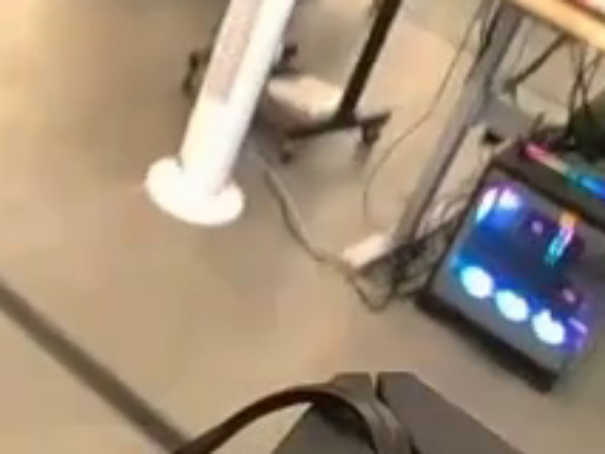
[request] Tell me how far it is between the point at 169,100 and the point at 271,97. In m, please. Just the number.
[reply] 0.38
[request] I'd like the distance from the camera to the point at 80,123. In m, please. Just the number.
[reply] 3.08
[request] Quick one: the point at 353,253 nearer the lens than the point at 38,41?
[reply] Yes.
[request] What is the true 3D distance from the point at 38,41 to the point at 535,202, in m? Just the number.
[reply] 1.94
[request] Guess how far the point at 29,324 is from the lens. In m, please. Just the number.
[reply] 2.19
